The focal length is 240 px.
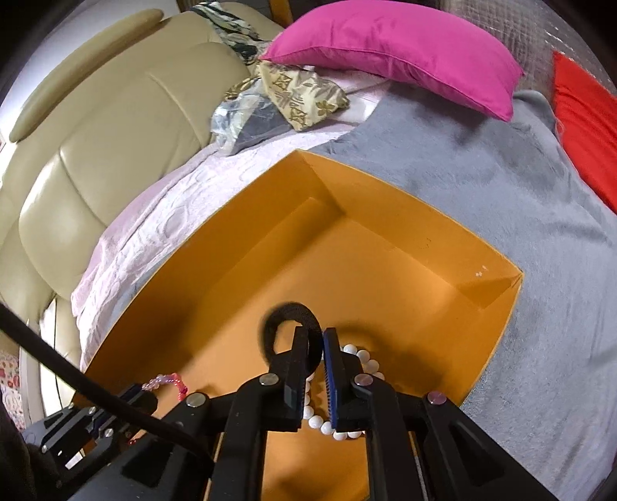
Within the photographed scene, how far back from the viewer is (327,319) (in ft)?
0.564

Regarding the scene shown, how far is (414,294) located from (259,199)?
0.482 feet

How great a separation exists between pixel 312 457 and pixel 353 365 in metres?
0.095

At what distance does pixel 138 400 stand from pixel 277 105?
0.432 meters

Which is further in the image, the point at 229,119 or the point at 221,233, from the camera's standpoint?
the point at 229,119

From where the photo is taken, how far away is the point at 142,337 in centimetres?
17.2

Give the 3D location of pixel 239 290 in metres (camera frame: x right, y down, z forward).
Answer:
(-0.063, 0.016, 0.200)

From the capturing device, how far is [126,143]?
286 millimetres

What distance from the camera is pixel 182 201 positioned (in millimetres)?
299

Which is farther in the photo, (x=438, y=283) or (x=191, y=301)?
(x=191, y=301)

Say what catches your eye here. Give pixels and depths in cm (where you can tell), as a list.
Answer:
- red cushion (582, 127)
- black fabric ring (287, 314)
- magenta cushion (393, 50)
- grey blanket (482, 185): 21.5 cm

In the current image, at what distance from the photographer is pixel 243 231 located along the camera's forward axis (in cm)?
20.0

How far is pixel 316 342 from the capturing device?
0.129 m

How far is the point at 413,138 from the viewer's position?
0.259 meters

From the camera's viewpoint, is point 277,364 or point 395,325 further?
point 395,325

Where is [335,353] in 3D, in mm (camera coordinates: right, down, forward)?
(10, 35, 98)

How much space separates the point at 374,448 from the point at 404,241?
6.11 inches

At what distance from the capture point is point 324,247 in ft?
0.666
